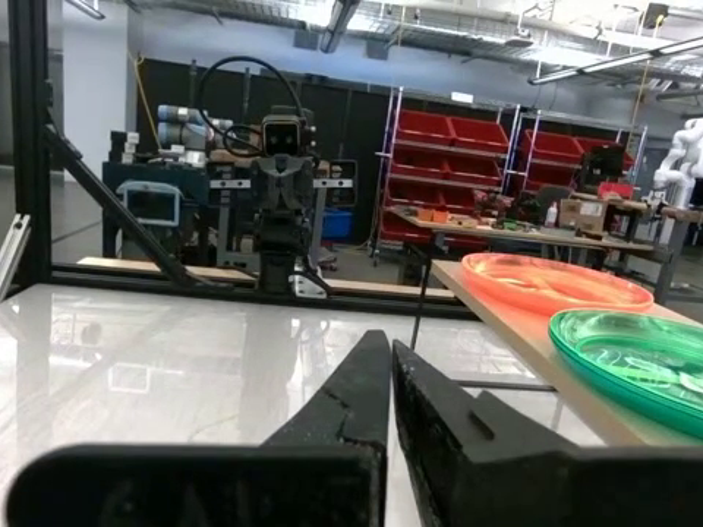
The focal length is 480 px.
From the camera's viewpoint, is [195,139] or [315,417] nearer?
[315,417]

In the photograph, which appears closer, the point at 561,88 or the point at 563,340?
the point at 563,340

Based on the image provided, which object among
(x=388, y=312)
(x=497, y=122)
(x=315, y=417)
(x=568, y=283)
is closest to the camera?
(x=315, y=417)

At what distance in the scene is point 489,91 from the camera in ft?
16.72

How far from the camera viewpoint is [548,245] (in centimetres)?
335.9

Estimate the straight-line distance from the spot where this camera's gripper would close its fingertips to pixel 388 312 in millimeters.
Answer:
653

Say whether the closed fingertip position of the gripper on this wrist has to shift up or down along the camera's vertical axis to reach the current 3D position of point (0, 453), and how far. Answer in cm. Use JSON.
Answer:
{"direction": "down", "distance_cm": 12.3}

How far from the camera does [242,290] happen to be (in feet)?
2.38

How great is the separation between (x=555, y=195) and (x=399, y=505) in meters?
3.54

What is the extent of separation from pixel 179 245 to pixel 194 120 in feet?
2.39

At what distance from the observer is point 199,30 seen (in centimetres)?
490.7

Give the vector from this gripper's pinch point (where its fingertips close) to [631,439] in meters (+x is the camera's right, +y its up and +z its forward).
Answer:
(0.117, -0.059, 0.103)

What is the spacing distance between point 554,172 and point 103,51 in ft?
14.97

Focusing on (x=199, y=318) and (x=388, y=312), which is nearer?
(x=199, y=318)

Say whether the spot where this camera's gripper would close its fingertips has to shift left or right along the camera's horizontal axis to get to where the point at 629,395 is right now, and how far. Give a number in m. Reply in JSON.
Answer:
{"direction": "right", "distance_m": 0.121}

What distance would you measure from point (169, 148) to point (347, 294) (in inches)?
83.60

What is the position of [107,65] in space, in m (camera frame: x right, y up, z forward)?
(-2.503, 2.034, 4.747)

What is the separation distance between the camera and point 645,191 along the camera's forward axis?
395.9 centimetres

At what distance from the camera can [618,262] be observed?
3618mm

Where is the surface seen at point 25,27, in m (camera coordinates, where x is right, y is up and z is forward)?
(-0.420, 0.305, 0.592)

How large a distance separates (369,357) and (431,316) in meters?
0.69

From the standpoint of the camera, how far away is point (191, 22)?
4.89 m

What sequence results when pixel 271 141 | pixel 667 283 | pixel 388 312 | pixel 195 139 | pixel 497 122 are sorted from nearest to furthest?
1. pixel 271 141
2. pixel 388 312
3. pixel 195 139
4. pixel 667 283
5. pixel 497 122

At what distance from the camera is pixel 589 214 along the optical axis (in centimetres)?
336.9

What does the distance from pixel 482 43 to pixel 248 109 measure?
99.31 inches

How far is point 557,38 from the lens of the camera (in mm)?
4731

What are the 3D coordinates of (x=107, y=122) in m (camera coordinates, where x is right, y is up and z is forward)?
(-2.531, 1.464, 4.805)
